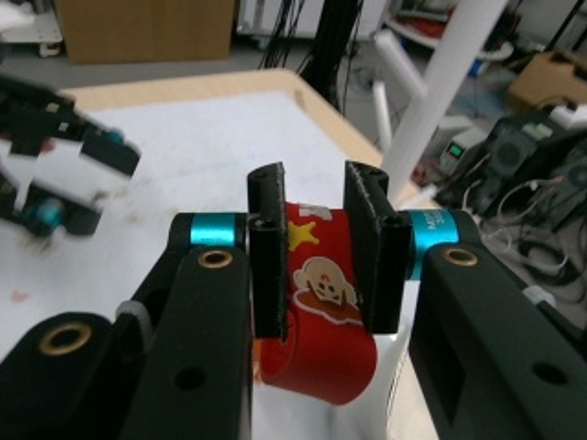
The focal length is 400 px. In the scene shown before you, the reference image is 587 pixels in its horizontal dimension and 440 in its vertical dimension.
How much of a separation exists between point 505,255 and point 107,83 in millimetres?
1694

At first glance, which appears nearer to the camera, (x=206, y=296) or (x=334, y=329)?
(x=206, y=296)

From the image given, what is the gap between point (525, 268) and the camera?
1407 millimetres

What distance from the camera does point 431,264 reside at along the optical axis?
0.07 m

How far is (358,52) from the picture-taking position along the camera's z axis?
2501mm

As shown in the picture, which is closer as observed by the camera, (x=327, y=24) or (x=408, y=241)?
(x=408, y=241)

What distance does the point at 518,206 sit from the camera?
1.54m

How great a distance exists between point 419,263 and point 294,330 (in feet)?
0.11

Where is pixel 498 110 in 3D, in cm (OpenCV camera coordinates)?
(116.0, -62.0, 228.7)

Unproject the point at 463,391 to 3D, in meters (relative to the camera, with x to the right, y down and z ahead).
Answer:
(0.026, 0.026, 0.062)

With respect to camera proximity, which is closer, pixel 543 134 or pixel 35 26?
pixel 543 134

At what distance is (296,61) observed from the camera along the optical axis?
212.5 cm

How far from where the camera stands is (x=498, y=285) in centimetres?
6.7

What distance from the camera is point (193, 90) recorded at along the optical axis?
0.55 m

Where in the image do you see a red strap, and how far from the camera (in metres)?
(325, 294), 0.101 metres

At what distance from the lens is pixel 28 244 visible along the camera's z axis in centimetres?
31.3

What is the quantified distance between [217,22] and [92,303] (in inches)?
72.88

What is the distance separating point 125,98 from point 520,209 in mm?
1507
